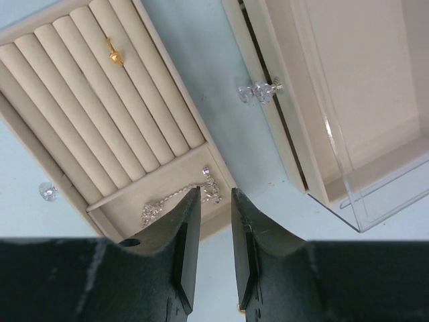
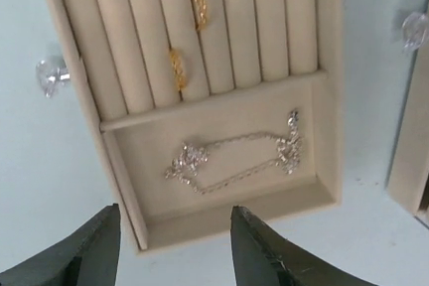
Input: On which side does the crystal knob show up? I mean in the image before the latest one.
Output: left
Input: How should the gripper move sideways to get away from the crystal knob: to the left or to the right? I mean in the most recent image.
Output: right
